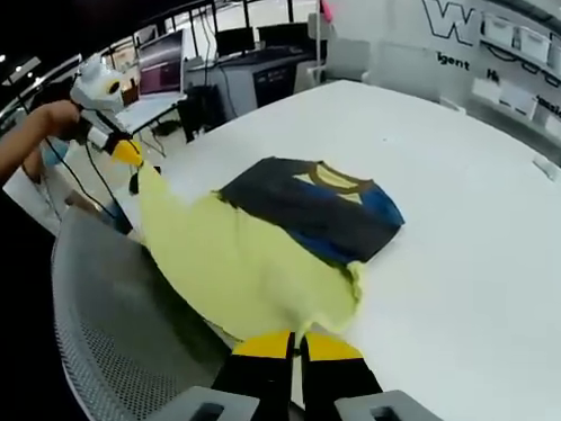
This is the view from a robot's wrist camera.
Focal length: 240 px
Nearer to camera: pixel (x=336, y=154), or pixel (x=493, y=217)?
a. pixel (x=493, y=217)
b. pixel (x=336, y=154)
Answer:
a.
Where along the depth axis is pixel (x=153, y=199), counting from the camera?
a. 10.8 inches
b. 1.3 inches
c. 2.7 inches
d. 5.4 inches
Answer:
a.
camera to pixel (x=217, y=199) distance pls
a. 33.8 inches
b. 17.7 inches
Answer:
b.
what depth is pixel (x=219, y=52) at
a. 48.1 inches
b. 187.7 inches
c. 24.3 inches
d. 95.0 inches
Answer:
d.
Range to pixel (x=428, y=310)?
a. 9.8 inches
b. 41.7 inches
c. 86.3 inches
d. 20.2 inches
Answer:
a.
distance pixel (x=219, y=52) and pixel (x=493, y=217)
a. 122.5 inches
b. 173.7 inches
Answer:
a.
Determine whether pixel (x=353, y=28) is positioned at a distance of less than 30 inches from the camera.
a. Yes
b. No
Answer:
b.
